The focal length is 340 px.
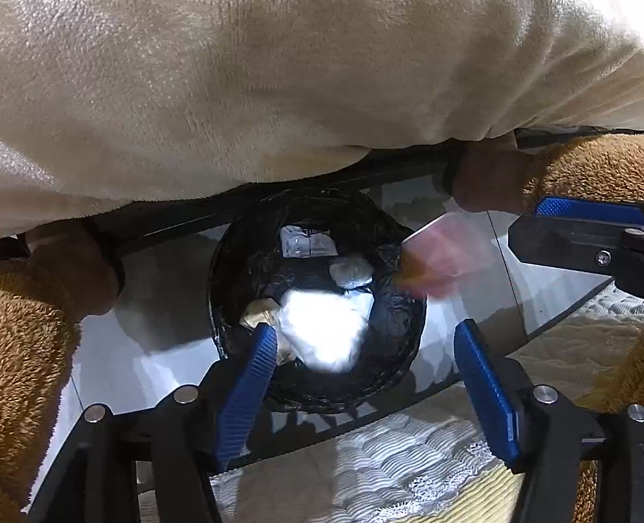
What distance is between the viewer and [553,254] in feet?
0.328

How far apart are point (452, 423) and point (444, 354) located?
0.769 ft

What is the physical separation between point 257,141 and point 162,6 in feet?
0.269

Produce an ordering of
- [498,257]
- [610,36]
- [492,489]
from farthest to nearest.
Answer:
[498,257]
[492,489]
[610,36]

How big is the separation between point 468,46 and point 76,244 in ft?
1.239

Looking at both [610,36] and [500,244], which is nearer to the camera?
[610,36]

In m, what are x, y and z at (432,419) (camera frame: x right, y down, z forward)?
(0.117, 0.176, 0.332)

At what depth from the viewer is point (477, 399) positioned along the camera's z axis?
0.288 ft

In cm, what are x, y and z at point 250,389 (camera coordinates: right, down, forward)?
(-2.2, 3.8, 9.7)

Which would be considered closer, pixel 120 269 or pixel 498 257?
pixel 120 269

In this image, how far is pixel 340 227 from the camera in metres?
0.461

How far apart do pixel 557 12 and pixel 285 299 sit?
0.432 meters

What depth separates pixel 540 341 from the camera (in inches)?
15.92

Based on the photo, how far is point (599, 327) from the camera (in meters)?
0.352

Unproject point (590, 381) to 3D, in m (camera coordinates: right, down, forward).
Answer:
(0.266, 0.129, 0.250)

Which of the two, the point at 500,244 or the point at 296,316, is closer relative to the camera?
the point at 296,316

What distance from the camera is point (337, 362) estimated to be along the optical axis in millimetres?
470

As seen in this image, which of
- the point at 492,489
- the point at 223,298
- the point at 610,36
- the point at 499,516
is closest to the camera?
the point at 610,36

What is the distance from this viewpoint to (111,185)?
13.2 centimetres

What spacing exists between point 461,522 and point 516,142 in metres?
0.468

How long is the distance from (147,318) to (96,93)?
17.26 inches

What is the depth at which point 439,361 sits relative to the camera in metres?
0.527

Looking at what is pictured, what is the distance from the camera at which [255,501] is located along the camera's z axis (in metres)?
0.248
